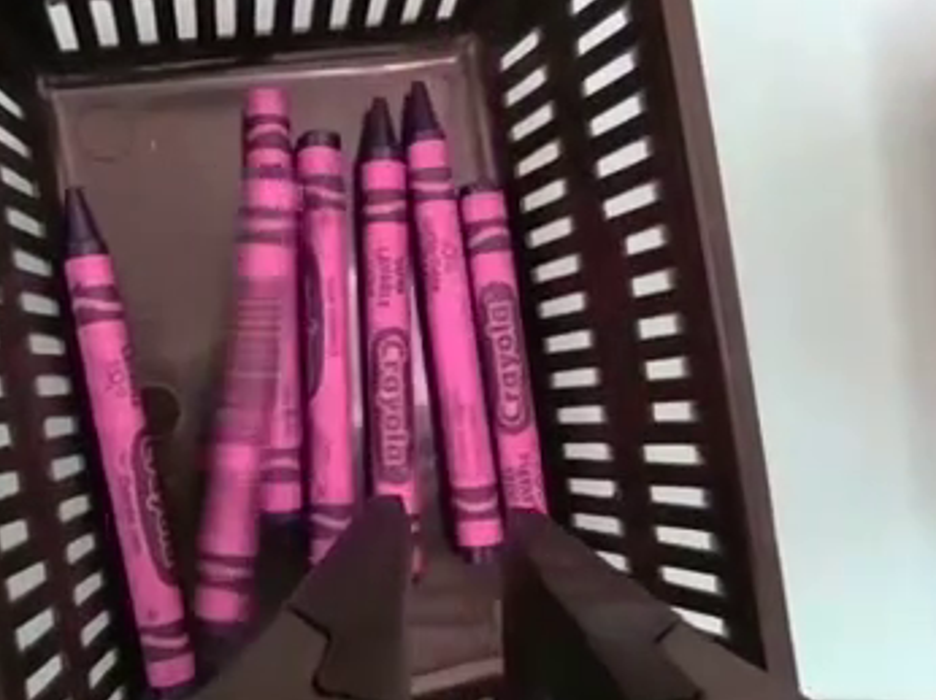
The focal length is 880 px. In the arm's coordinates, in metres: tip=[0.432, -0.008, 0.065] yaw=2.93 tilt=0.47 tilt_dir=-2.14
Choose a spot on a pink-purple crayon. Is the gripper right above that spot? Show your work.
Pink-purple crayon: pixel (472, 490)
Where the gripper would land: (381, 514)
Offset right in the picture ~ 0.013 m
Offset up in the picture ~ 0.005 m
Picture right, in the arm's axes = (cos(yaw), sin(yaw)) = (cos(2.93), sin(2.93)) = (-0.978, 0.210)
Picture up, in the arm's axes = (-sin(yaw), cos(yaw)) = (-0.210, -0.978)
Move = offset right * picture right + offset up * picture up = 0.013 * (-0.978, 0.210) + 0.005 * (-0.210, -0.978) = (-0.014, -0.002) m
Target = tip + move = (0.432, -0.008) + (-0.014, -0.002) = (0.418, -0.010) m
Length of the move = sqrt((-0.014)**2 + (-0.002)**2) = 0.014 m
Lined up (within 0.02 m)? 0.014 < 0.02, so yes
